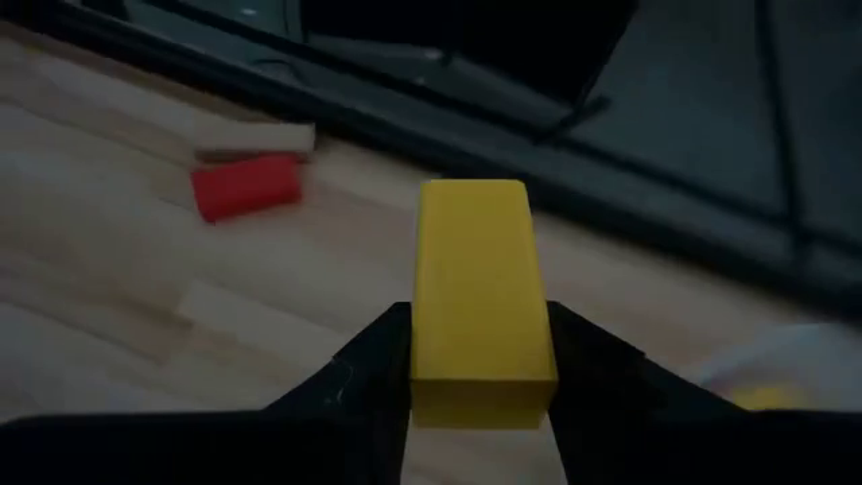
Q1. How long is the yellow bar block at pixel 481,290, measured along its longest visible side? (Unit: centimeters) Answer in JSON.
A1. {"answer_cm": 6.4}

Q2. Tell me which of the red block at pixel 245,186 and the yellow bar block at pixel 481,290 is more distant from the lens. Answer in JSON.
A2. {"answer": "red block"}

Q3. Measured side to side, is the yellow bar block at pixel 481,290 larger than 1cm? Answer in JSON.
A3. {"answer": true}

